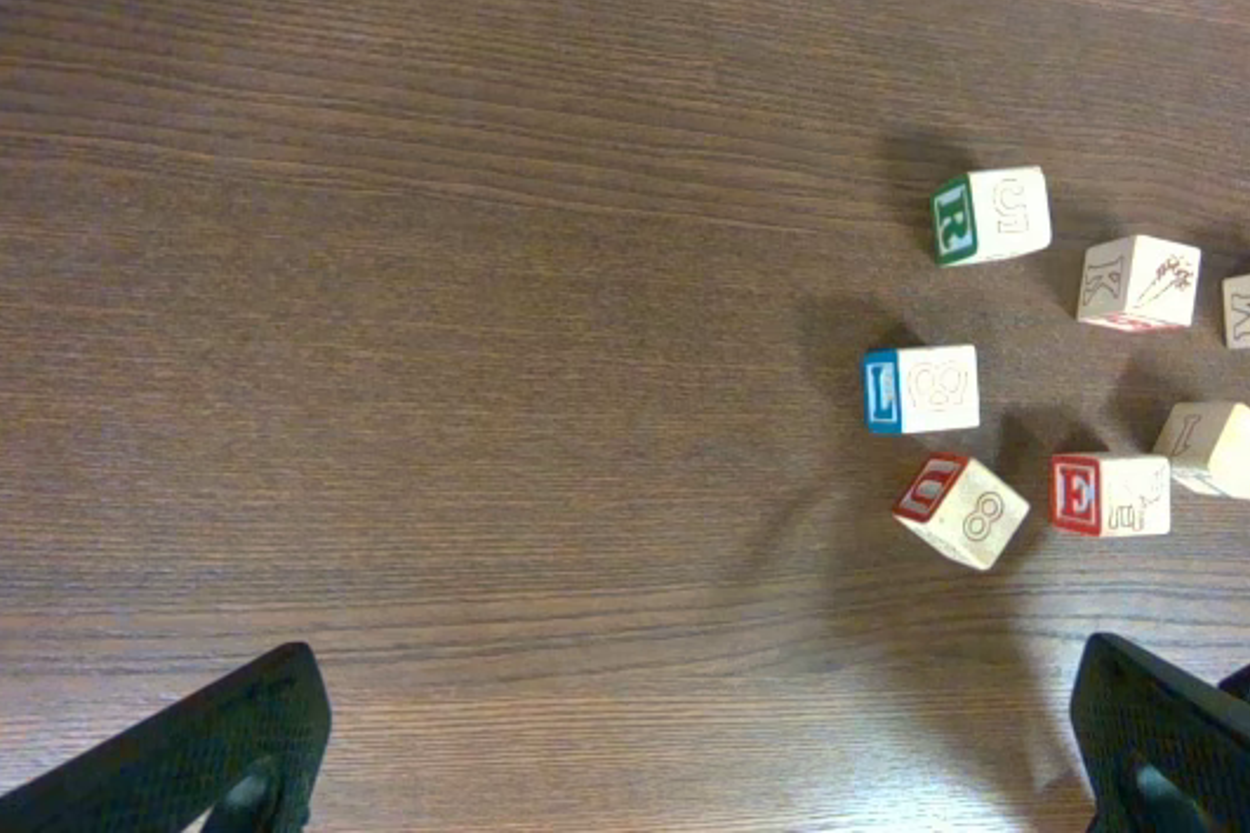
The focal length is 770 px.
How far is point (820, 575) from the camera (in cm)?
29.5
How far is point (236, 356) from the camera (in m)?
0.253
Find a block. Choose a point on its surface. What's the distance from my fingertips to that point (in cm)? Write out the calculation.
Where the fingertips would meet: pixel (698, 681), depth ≈ 9.5 cm
Block: pixel (963, 507), depth ≈ 27.4 cm
Ahead = object depth - fingertip depth = 27.4 - 9.5 = 17.9 cm
Right of the fingertips ≈ 9.3 cm
Down from the fingertips ≈ 0.1 cm
Total distance = √(ahead² + right² + down²) = √(17.9² + 9.3² + 0.1²) = 20.2 cm
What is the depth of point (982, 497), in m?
0.275
